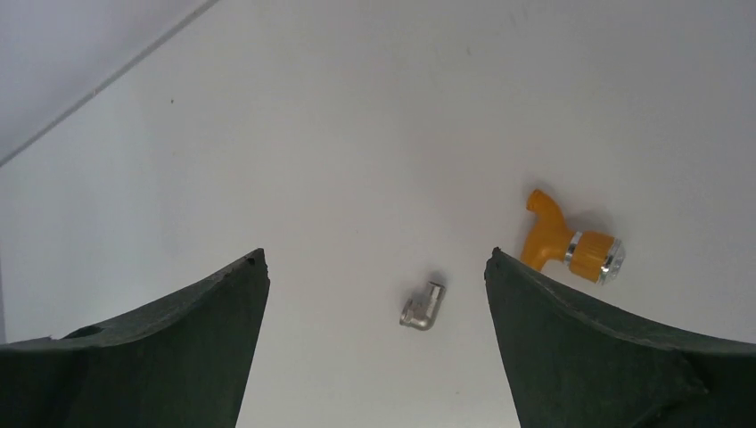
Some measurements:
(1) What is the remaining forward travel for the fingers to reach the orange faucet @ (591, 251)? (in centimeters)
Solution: 7.8 cm
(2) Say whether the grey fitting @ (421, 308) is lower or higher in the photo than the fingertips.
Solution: lower
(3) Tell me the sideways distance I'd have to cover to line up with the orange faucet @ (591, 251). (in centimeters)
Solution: 16.0 cm to the right
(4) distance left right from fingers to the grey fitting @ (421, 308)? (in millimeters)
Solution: 39 mm to the right
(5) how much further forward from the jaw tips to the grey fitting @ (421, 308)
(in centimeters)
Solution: 7.7 cm
